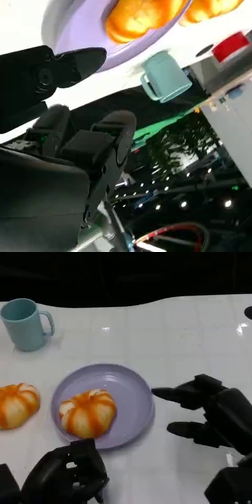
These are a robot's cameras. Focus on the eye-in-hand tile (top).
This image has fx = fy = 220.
How wide does the hand have to open to take the mug at pixel [166, 76]?
A) 5.7 centimeters B) 14.6 centimeters C) 9.2 centimeters D) 3.6 centimeters
C)
